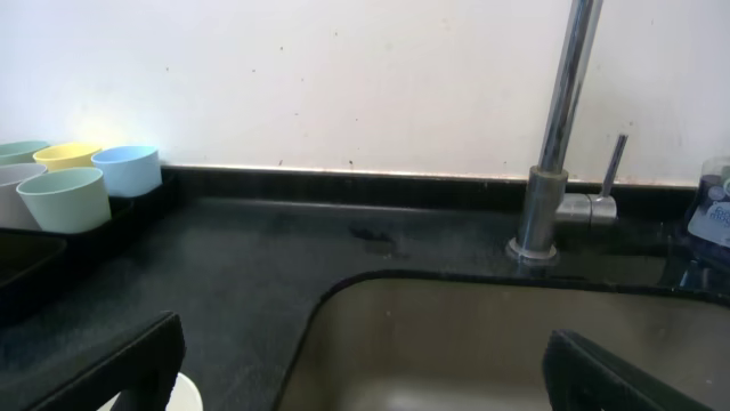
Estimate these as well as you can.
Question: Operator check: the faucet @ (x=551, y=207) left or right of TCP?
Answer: That's right.

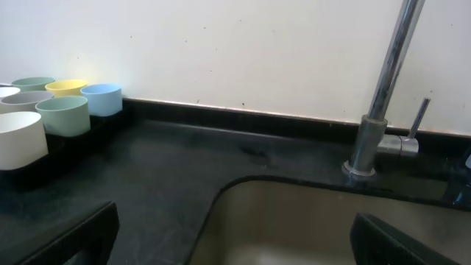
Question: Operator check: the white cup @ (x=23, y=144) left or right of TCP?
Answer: That's left.

